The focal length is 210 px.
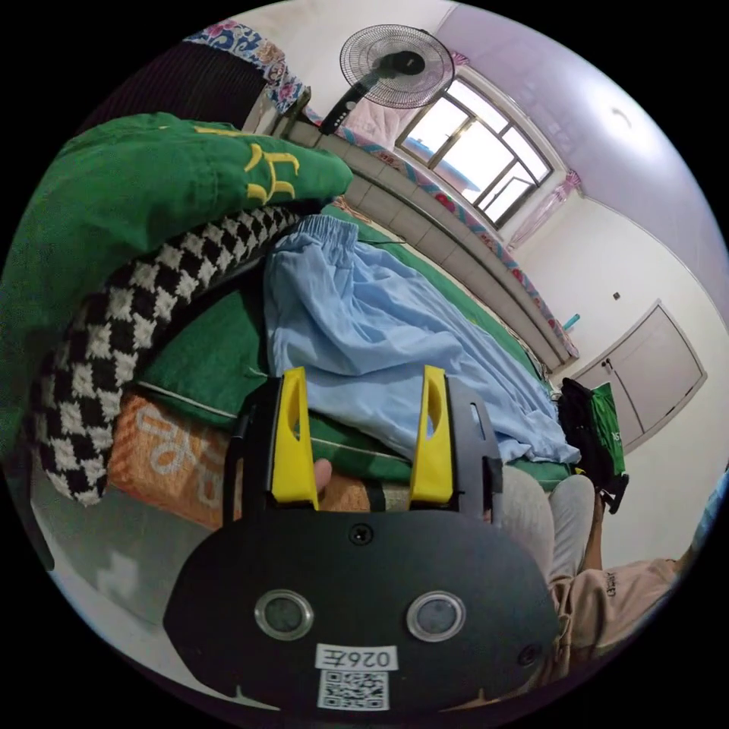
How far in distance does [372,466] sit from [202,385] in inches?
7.00

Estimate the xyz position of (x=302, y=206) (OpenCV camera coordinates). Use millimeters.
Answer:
(-87, -221, 227)

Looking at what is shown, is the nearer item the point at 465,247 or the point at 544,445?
the point at 544,445

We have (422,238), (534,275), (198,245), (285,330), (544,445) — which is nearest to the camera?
(198,245)

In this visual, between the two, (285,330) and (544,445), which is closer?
(285,330)

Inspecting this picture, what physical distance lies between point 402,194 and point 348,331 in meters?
1.352

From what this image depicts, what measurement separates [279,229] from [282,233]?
17mm

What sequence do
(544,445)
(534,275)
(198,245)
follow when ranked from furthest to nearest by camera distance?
(534,275)
(544,445)
(198,245)

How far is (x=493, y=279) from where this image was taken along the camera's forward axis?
4.729 feet

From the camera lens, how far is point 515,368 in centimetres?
66.0

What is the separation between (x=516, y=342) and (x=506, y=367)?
533 millimetres

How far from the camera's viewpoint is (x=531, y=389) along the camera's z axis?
0.669m

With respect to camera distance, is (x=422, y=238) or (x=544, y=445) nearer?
(x=544, y=445)

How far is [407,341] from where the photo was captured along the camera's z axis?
29.2 cm

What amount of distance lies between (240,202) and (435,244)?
152.6 cm

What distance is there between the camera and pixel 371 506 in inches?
7.54

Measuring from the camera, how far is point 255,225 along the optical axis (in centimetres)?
17.1

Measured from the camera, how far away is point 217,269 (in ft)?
0.467

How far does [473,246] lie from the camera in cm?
125.9

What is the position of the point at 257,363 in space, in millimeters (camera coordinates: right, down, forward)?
(-109, -9, 196)

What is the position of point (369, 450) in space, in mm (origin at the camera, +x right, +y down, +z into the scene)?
(2, 80, 210)

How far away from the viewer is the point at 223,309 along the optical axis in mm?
201

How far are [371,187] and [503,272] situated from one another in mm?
1153
